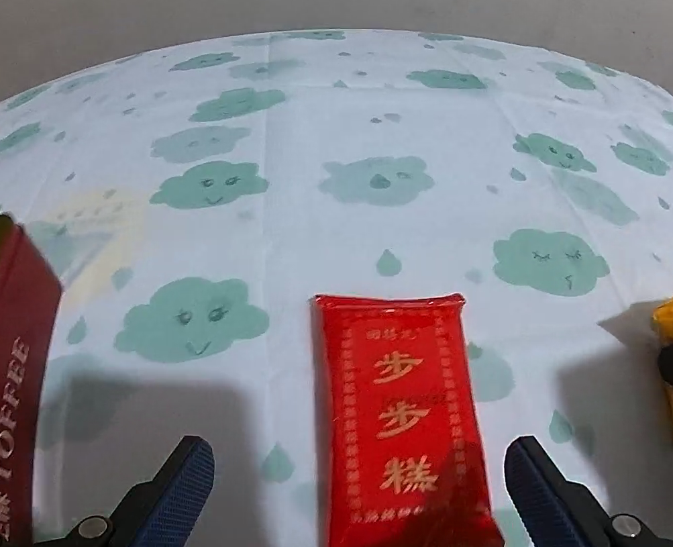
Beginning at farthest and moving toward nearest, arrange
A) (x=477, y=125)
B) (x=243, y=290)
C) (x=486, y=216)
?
(x=477, y=125) → (x=486, y=216) → (x=243, y=290)

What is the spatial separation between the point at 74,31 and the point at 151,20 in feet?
0.75

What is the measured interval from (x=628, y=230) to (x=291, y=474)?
0.24 metres

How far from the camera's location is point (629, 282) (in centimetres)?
19.1

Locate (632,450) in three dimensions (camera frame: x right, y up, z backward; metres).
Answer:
(0.128, -0.072, -0.132)

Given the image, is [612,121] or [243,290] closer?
[243,290]

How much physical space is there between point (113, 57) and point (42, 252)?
102.5 centimetres

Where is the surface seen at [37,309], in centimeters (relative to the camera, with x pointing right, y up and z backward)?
(-14.1, -1.1, -15.6)

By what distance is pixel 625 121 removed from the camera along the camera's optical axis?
13.00 inches

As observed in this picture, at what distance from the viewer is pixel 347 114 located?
0.922 feet

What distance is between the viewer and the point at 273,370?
15.8 cm

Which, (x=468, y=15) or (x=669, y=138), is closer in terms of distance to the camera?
(x=669, y=138)

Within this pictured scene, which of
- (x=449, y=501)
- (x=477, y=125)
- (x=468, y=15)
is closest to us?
(x=449, y=501)

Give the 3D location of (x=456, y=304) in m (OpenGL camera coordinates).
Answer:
(0.050, -0.012, -0.166)

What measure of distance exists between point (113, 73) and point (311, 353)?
402 mm

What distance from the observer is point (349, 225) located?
209 mm

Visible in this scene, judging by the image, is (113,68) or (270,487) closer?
(270,487)

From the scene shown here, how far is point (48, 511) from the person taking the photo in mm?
115

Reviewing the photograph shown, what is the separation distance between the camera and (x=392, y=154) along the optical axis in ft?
0.82

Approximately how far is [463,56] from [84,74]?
0.42m

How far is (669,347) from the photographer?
0.14m

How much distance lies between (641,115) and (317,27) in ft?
2.86

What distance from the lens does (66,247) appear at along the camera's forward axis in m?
0.20
